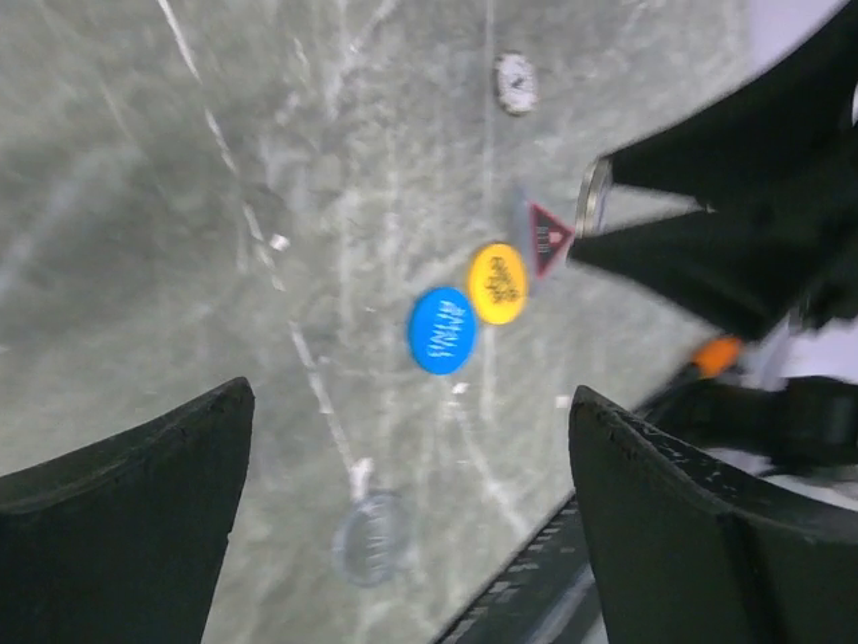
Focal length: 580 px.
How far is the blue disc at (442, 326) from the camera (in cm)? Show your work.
Actual size: about 5.0 cm
Edge pixels: (442, 287), (442, 374)
Size in the image = 374 - 287 = 87 px
Distance from the camera = focal length * actual size / size in the image = 580 * 5.0 / 87 = 33.3 cm
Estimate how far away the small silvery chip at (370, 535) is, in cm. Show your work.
Actual size: about 5.3 cm
Edge pixels: (370, 493), (370, 586)
Size in the image = 586 - 493 = 93 px
Distance from the camera = focal length * actual size / size in the image = 580 * 5.3 / 93 = 33.1 cm
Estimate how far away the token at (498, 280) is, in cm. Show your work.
Actual size: about 5.0 cm
Edge pixels: (498, 243), (498, 324)
Size in the image = 324 - 243 = 81 px
Distance from the camera = focal length * actual size / size in the image = 580 * 5.0 / 81 = 35.8 cm
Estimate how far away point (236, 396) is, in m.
0.135
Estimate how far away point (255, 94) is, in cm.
25.4
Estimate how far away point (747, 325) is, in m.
0.215
